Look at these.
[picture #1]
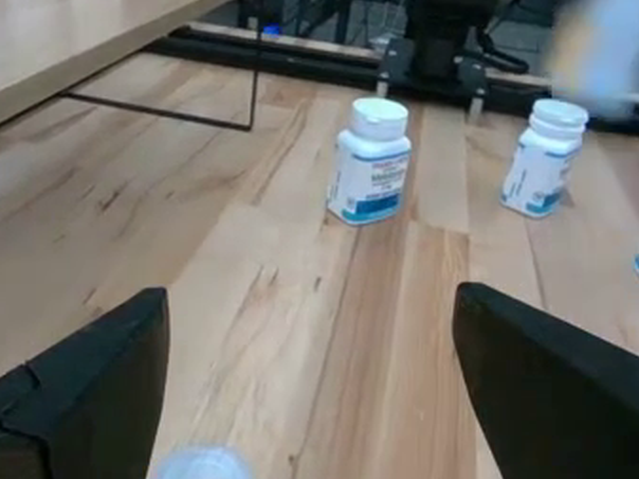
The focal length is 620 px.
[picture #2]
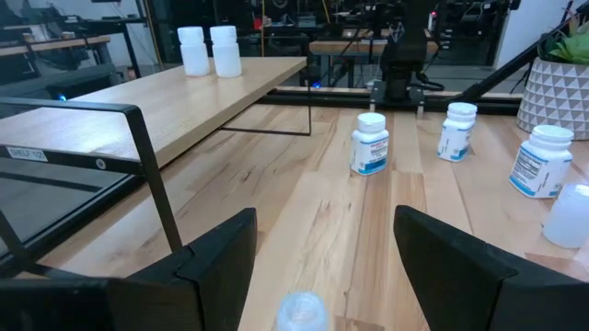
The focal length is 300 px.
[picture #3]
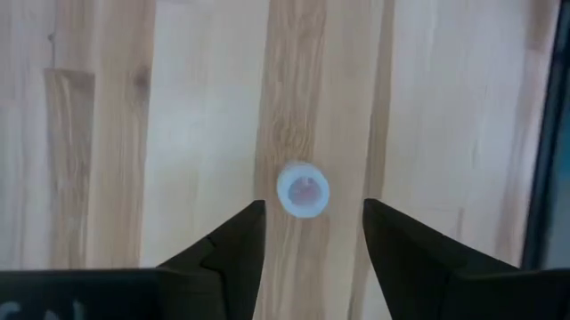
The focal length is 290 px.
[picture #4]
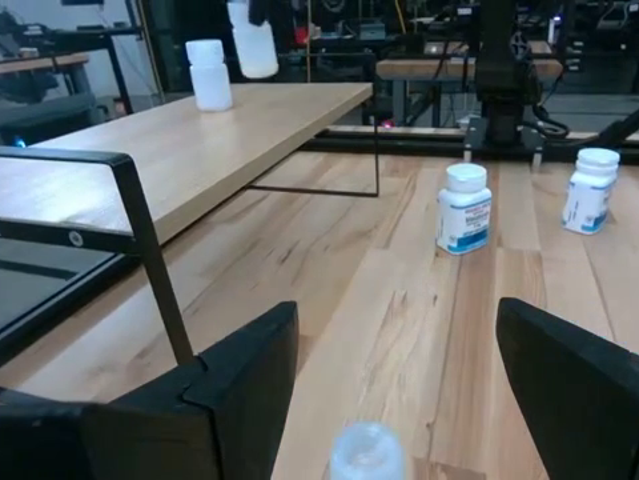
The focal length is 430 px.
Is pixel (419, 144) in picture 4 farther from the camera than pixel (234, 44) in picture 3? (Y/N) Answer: Y
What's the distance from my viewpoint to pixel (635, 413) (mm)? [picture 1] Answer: 67
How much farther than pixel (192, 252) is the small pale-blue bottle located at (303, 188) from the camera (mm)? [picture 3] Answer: 126
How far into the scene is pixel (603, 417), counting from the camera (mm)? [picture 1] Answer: 72
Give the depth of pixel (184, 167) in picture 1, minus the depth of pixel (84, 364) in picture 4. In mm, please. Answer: 152
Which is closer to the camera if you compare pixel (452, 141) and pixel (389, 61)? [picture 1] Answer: pixel (452, 141)
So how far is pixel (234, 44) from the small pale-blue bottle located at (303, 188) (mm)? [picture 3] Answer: 129
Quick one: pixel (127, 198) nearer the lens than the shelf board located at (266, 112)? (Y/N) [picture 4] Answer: Y
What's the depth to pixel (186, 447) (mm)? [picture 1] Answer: 269
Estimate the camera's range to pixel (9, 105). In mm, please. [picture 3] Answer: 224
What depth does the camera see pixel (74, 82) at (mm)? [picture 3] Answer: 225
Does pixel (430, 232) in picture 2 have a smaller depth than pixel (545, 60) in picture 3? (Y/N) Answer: Y
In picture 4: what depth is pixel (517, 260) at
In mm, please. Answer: 414
